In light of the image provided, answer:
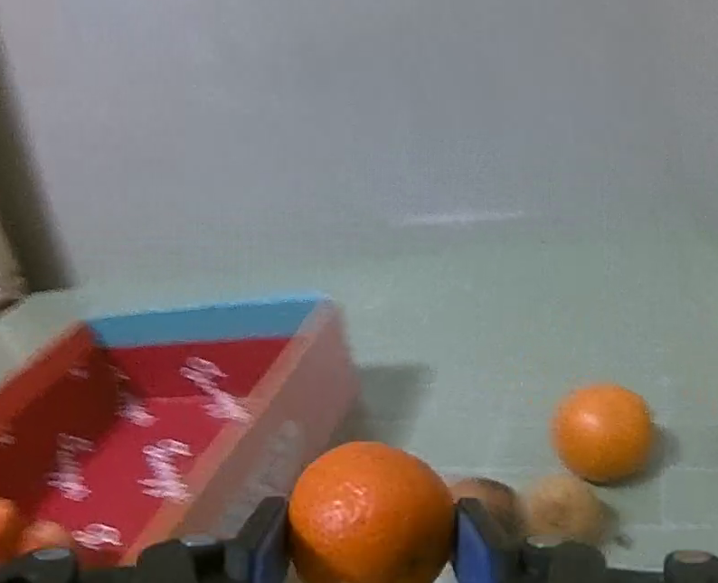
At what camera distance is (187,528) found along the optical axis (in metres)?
0.192

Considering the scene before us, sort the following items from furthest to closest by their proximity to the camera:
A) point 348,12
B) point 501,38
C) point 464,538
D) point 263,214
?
point 263,214, point 348,12, point 501,38, point 464,538

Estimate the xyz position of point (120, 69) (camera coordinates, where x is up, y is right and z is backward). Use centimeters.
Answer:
(23.0, -24.1, -63.2)

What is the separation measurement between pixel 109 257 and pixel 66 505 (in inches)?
18.84

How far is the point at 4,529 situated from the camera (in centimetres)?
25.8

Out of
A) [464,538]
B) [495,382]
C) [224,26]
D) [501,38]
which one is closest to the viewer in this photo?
[464,538]

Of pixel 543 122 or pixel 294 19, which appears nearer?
pixel 543 122

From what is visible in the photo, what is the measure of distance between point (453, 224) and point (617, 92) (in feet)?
0.574

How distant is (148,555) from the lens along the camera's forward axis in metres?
0.087

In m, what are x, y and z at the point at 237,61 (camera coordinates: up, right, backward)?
(0.210, -0.109, -0.579)

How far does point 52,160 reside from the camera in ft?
2.349

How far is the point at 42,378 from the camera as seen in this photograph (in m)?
0.342

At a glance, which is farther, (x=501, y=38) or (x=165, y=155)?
(x=165, y=155)

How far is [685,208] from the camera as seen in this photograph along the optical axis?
0.470 meters

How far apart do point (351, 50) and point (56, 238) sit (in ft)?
1.452

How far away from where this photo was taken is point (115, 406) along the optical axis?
0.386 meters

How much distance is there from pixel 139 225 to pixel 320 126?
248 mm

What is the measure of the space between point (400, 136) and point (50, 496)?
383 millimetres

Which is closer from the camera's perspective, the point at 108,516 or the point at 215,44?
the point at 108,516

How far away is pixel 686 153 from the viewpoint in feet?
1.495

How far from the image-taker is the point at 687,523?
20.8 centimetres

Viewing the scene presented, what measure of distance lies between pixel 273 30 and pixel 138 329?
12.27 inches

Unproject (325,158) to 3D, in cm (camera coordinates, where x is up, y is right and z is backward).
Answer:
(11.6, -3.0, -58.1)
